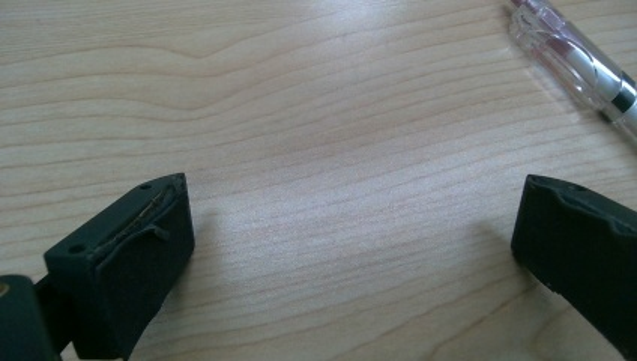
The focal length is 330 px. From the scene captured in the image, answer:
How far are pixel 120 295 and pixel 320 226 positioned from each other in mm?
54

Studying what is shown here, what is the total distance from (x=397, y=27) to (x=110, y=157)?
117 mm

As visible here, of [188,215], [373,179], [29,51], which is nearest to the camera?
[188,215]

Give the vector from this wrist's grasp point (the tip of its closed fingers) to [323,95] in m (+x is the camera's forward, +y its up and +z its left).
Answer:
(0.006, 0.033, 0.008)

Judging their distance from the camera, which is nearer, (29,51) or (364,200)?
(364,200)

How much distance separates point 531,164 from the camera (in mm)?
106

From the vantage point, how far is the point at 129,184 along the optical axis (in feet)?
0.34

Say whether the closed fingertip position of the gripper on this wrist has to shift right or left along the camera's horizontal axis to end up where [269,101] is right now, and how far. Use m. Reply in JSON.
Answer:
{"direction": "left", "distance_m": 0.027}

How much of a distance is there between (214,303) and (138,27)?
0.11 m

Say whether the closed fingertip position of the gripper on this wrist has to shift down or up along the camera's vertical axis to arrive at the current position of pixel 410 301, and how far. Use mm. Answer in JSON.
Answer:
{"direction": "down", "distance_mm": 31}

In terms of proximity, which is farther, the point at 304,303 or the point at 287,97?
the point at 287,97

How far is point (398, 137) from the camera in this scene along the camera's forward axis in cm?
11.1

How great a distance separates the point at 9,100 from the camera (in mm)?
118

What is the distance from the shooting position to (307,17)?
0.440 ft

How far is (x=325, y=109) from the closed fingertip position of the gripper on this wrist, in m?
0.03

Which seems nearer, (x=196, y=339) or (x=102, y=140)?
(x=196, y=339)

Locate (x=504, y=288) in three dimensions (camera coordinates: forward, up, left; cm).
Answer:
(9.1, -3.0, -5.2)

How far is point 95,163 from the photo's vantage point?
10.7 centimetres

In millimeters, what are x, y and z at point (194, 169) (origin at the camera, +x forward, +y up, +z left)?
(106, 4, 40)

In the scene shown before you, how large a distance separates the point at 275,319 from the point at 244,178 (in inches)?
1.72

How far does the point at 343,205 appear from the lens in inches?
3.97

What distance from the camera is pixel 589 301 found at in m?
0.06

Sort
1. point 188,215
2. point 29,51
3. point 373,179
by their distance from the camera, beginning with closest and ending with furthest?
1. point 188,215
2. point 373,179
3. point 29,51

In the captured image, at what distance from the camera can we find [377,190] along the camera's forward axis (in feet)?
0.34

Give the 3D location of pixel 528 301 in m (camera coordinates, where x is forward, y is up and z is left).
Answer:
(0.089, -0.033, -0.058)

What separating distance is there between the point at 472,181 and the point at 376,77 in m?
0.05

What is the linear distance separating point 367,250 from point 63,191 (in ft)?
0.32
